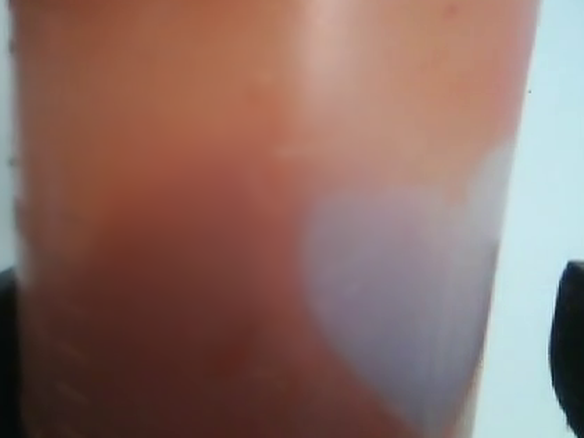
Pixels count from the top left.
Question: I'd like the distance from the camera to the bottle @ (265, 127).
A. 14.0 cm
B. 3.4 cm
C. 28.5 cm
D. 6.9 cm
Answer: D.

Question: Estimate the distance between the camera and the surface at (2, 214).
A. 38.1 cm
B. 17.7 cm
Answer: A.

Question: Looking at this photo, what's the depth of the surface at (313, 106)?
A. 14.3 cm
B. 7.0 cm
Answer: B.

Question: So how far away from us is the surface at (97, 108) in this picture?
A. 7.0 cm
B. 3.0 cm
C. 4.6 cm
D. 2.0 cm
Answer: A.

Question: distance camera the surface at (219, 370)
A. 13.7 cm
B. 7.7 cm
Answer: B.

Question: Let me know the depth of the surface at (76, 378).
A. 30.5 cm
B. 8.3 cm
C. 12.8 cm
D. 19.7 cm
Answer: B.

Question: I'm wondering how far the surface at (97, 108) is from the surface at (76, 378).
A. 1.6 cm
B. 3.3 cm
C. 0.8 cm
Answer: B.

